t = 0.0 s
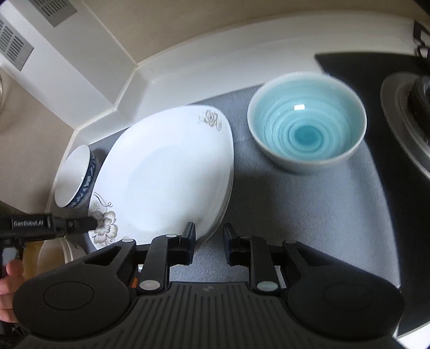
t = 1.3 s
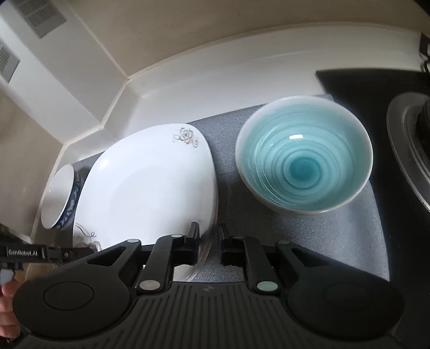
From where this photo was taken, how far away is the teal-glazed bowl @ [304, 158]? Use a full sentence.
The camera's distance to the teal-glazed bowl @ [304, 158] comes out to 7.6 in.

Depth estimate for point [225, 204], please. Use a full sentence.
From where the picture was taken, point [225, 204] is about 8.2 in away.

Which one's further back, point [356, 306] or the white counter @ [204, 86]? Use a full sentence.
Comparing the white counter @ [204, 86] and point [356, 306], the more distant object is the white counter @ [204, 86].

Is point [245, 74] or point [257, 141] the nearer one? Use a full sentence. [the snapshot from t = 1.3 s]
Looking at point [245, 74] and point [257, 141], the camera sits closer to point [257, 141].

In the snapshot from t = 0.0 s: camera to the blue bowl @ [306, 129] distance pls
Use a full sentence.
The z-distance from the camera to the blue bowl @ [306, 129] is 8.3 in.

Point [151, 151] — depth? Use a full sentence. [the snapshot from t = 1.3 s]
Point [151, 151] has a depth from the camera of 10.2 in.

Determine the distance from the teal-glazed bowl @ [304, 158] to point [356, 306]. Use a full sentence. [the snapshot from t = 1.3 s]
The teal-glazed bowl @ [304, 158] and point [356, 306] are 6.9 in apart.

